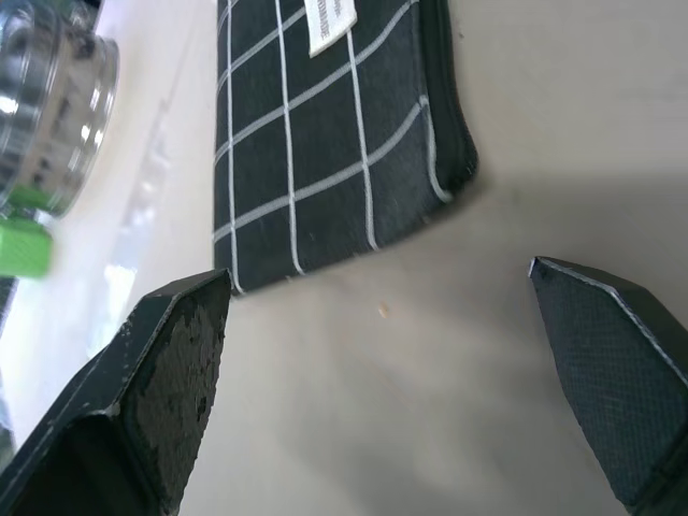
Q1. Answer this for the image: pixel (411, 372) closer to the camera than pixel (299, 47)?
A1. Yes.

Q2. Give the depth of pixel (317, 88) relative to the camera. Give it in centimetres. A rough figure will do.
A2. Close to 16 cm.

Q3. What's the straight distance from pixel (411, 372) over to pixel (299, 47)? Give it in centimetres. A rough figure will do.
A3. Around 13 cm.

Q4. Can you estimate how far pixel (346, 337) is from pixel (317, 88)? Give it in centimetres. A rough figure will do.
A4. Roughly 9 cm.

